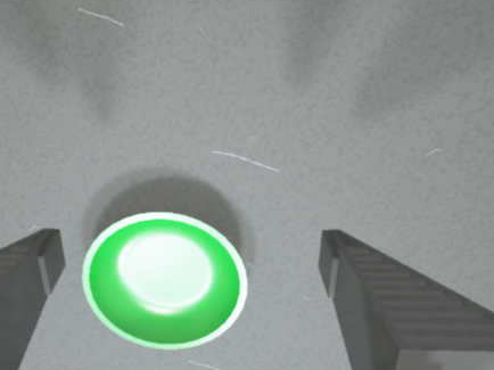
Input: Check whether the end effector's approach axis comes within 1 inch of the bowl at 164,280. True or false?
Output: False
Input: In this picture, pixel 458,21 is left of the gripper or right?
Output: Confirmed: right.
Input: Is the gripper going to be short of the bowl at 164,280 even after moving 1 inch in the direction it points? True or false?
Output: True
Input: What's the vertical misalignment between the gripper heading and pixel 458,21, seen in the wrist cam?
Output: 2.9 inches up relative to the gripper axis.
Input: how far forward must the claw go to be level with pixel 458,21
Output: Approximately 2.3 inches.
